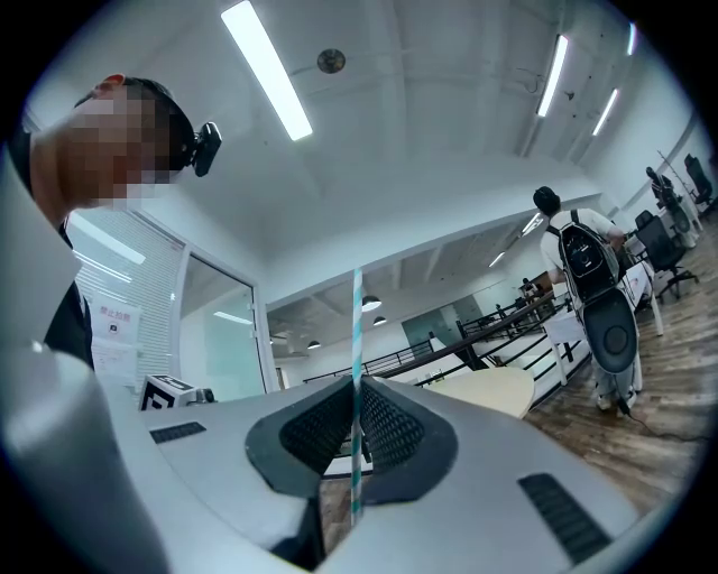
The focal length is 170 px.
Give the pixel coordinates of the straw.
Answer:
(356,370)

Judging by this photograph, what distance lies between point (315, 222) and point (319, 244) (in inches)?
16.34

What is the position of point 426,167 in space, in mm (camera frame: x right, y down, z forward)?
(1090, -1963, 2308)

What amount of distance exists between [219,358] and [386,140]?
3186 mm

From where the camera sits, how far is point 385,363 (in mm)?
6219

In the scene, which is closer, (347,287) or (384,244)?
(384,244)

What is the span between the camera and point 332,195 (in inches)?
94.27

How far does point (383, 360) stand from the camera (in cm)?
628.7

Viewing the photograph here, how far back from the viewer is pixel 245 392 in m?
1.213

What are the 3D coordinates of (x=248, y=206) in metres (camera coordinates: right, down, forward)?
(-1.630, -1.195, 2.085)

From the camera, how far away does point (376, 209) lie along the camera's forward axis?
213.5 cm

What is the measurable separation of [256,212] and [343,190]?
1381 mm

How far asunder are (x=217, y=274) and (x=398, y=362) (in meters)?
6.386

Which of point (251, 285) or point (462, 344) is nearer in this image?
point (462, 344)

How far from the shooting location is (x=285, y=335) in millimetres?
4307

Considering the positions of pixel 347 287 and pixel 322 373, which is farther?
pixel 322 373

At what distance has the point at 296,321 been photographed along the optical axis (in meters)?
5.768

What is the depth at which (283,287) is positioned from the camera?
1.959 metres
